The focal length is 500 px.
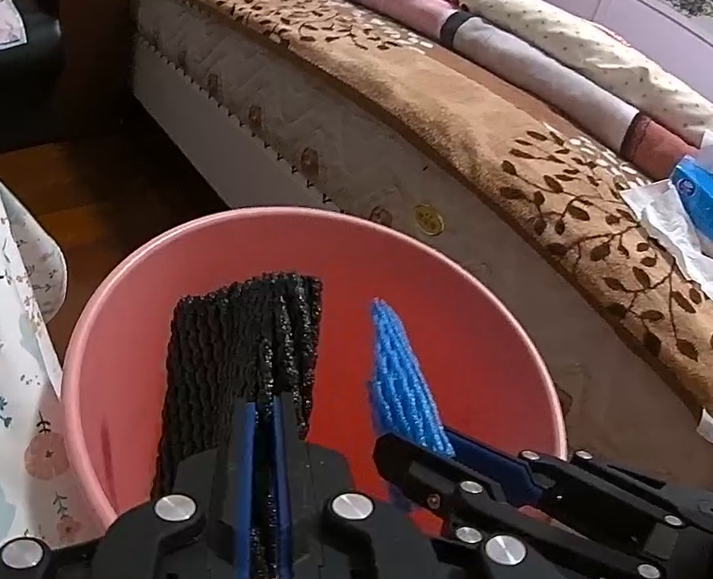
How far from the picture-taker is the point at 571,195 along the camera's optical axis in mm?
476

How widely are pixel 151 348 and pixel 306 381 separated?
12.2 centimetres

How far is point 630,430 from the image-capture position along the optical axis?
43.4 centimetres

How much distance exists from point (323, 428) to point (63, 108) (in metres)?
1.110

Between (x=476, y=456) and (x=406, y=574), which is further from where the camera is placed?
(x=476, y=456)

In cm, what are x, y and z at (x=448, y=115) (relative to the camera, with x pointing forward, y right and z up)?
(53.6, 11.0, 19.6)

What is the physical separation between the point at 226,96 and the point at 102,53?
0.472 meters

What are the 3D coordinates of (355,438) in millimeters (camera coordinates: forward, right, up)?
(330, 2, -102)

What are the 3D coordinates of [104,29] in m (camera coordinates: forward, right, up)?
(0.952, -0.574, 0.632)

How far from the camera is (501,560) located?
6.9cm

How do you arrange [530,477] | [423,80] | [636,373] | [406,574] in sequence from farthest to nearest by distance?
[423,80]
[636,373]
[530,477]
[406,574]

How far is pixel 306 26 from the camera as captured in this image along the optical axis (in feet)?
2.220

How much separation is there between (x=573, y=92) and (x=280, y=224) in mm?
580

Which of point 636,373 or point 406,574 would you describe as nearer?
point 406,574

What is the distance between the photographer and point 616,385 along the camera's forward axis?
43.9 centimetres

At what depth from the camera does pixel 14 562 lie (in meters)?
0.054

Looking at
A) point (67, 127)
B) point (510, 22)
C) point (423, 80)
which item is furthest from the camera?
point (67, 127)

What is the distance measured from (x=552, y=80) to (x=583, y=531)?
2.197 ft

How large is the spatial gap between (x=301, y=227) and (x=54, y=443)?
168 millimetres

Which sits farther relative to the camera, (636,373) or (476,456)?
(636,373)

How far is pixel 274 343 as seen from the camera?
138 millimetres

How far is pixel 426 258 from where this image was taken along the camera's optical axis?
27.8cm

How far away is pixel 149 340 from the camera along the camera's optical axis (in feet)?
0.729
